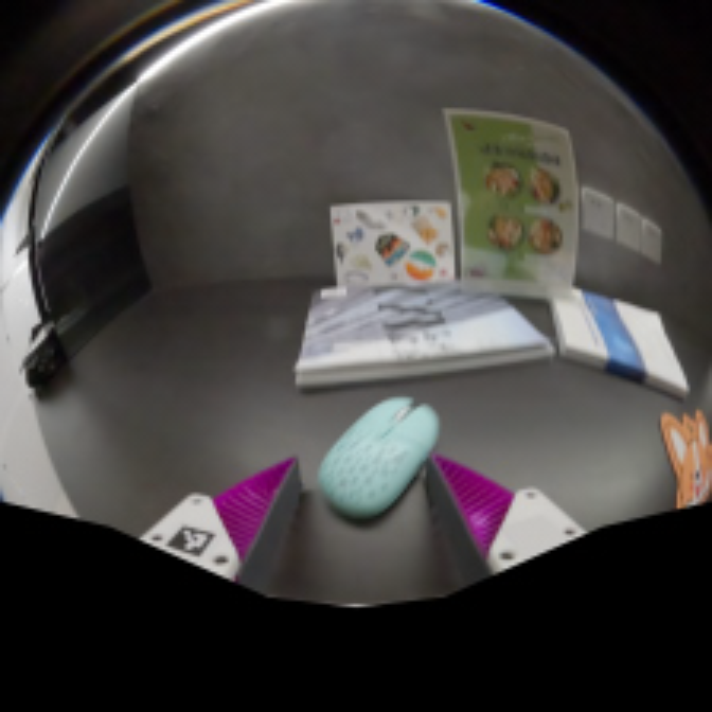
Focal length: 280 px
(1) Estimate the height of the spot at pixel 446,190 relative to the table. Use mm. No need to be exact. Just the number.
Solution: 173
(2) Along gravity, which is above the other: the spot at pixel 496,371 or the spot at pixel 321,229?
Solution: spot at pixel 321,229
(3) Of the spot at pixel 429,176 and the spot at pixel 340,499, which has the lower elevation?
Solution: spot at pixel 340,499
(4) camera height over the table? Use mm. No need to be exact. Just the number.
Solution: 191
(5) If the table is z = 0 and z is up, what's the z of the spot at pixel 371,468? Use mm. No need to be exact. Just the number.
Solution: 47
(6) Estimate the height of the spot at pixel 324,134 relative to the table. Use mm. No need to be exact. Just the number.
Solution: 299
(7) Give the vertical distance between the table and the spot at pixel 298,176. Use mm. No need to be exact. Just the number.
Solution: 219
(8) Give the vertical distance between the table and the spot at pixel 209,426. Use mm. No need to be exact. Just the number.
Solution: 0
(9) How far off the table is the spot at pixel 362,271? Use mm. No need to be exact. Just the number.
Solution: 36
